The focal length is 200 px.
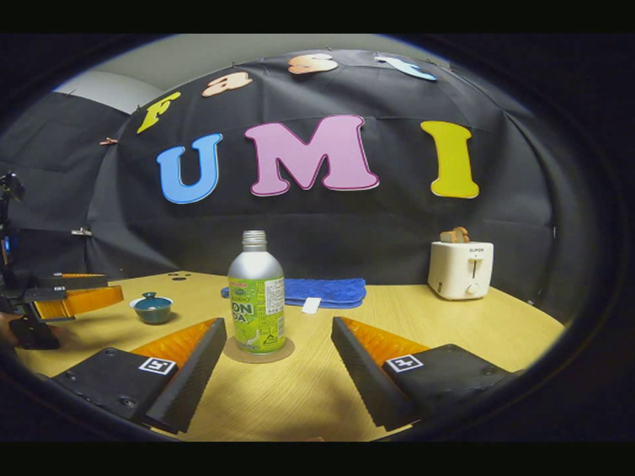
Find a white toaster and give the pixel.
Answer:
[460, 269]

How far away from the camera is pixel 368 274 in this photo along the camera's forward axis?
57.8 cm

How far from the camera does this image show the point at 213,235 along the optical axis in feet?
1.99

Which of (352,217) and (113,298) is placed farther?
(352,217)

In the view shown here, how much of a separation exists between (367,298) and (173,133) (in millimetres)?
961

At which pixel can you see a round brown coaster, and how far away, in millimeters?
[259,358], 198 millimeters

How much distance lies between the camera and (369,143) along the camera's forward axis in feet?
1.62

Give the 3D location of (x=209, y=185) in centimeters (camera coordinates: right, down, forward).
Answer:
(-33.8, -20.2, 56.3)

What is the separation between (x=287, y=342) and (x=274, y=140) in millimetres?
568

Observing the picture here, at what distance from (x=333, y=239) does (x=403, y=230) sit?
0.21 metres

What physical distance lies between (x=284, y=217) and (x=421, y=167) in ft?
1.50

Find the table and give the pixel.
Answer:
[449,325]

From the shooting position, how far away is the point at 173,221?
0.61 m

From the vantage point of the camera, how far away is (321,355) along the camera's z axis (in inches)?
8.63

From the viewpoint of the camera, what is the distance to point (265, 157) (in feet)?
1.74

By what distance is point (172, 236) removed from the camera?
627 millimetres

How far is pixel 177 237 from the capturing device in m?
0.63

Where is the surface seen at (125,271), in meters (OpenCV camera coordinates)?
(-0.773, 0.140, 0.519)
